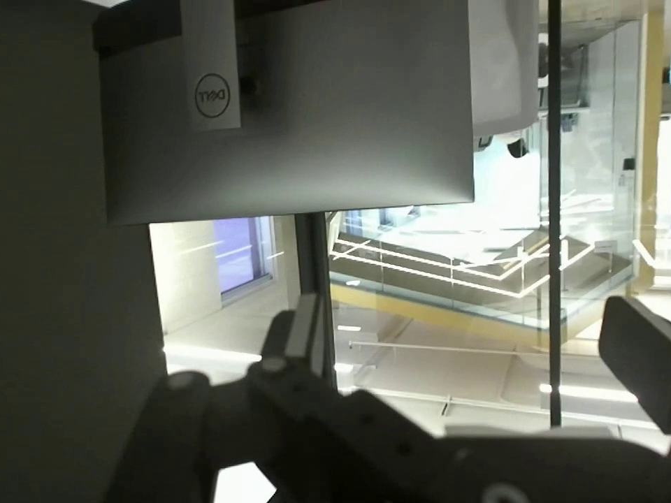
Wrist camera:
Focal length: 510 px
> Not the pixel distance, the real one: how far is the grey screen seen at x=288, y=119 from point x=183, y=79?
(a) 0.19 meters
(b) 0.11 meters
(a)
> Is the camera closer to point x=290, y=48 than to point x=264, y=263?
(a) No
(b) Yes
(b)
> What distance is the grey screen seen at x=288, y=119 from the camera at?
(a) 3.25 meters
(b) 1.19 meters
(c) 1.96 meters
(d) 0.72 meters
(d)
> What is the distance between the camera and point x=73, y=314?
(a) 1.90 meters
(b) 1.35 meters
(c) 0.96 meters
(b)
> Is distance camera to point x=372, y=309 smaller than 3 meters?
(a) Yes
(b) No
(b)
